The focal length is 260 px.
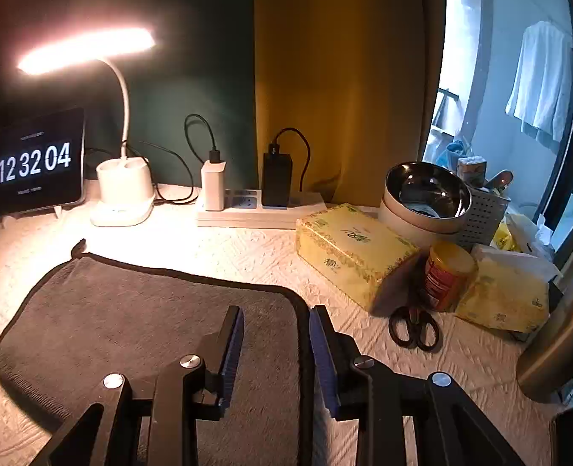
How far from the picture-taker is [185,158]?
384 mm

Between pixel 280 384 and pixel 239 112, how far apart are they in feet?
1.13

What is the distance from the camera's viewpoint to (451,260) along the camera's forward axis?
239mm

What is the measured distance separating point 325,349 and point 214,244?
25.7 centimetres

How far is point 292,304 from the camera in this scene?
0.789 ft

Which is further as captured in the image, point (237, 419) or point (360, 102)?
point (360, 102)

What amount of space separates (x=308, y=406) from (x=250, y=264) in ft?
0.58

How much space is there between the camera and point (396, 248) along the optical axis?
261 mm

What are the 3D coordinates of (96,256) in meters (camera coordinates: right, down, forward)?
(-0.230, 0.026, 0.254)

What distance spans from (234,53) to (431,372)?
442mm

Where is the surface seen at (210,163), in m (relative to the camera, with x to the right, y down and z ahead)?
(-0.101, -0.094, 0.330)

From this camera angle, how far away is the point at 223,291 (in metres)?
0.25

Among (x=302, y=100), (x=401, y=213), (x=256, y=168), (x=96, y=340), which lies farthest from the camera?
(x=256, y=168)

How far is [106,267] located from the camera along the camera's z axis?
24.6cm

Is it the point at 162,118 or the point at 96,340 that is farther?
the point at 162,118

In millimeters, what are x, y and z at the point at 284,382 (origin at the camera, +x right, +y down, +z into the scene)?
(-1, 111, 172)

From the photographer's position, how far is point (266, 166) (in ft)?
1.09

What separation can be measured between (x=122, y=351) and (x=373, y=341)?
225 mm

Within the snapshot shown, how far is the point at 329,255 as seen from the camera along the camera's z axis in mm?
268

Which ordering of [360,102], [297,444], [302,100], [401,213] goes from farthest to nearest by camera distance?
1. [302,100]
2. [360,102]
3. [401,213]
4. [297,444]

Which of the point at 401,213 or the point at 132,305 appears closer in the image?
the point at 132,305

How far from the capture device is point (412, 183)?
31.7 cm

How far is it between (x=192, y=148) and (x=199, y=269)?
20.3 centimetres
